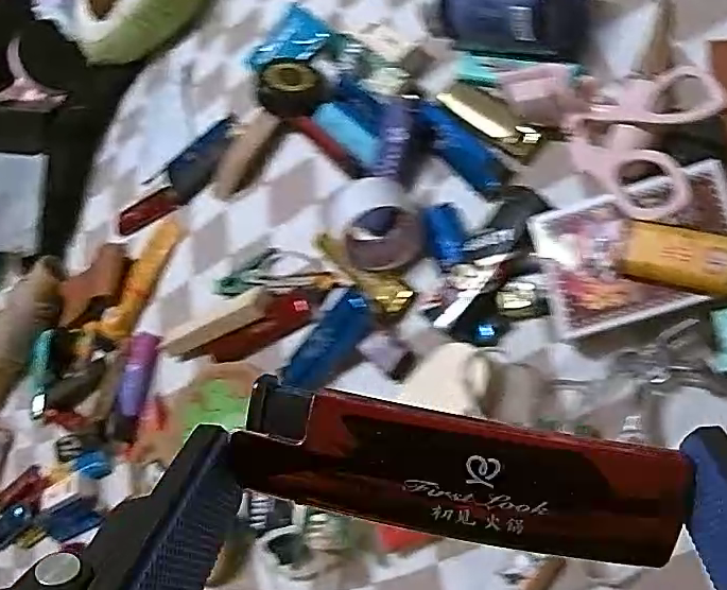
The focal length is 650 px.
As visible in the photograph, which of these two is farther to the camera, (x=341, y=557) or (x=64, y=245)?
(x=64, y=245)

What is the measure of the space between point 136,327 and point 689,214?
40.0 cm

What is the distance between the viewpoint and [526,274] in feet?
0.989

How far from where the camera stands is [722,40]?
277 mm

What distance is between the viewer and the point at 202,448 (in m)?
0.108

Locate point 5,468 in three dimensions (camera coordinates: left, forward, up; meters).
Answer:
(0.353, 0.556, -0.169)

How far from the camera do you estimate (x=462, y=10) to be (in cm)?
33.5

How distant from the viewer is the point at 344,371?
1.177ft

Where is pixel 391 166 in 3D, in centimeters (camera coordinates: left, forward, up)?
(-1.5, 36.0, 7.1)

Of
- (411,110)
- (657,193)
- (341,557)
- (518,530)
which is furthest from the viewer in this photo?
(411,110)

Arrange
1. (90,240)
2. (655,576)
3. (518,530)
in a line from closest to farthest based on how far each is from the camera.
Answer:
1. (518,530)
2. (655,576)
3. (90,240)

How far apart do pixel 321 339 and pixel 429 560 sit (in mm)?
129

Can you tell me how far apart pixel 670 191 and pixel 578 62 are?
11.3 centimetres

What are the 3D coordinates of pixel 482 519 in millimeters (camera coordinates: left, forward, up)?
(-19, 105, -38)

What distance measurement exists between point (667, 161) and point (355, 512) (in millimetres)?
202

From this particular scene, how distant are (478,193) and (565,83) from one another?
0.266 feet

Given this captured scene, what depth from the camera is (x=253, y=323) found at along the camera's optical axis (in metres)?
0.399

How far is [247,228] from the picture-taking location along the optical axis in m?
0.441

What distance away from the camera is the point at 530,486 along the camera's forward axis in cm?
10.4

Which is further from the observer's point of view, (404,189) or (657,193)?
(404,189)

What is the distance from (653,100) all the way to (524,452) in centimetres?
21.2

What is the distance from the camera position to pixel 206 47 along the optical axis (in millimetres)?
552
